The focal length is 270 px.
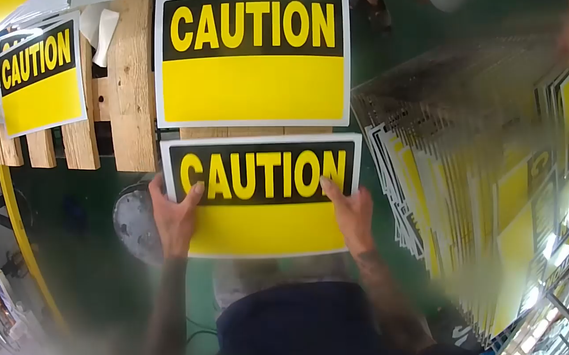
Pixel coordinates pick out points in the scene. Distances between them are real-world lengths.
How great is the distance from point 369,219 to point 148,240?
63.8 cm

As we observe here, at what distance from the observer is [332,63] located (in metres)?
0.438

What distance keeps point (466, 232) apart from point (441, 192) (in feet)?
0.438

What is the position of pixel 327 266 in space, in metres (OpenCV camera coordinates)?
(0.100, 0.207, 0.598)

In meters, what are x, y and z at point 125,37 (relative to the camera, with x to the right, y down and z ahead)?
(-0.316, -0.273, 0.418)

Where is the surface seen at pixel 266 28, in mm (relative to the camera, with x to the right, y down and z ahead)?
(-28, -252, 412)

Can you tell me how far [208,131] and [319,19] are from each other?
293mm

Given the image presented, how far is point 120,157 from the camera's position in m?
0.512

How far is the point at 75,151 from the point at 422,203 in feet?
3.286

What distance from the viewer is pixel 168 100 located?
1.458 ft

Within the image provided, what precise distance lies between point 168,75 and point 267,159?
9.20 inches

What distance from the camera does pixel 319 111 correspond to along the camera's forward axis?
18.51 inches

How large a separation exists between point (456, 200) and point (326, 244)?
1.150ft

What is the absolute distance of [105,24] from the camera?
15.75 inches

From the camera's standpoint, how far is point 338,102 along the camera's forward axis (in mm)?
463

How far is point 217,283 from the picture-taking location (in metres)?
0.624

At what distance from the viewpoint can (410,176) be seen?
801 millimetres

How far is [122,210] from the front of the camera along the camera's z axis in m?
0.712
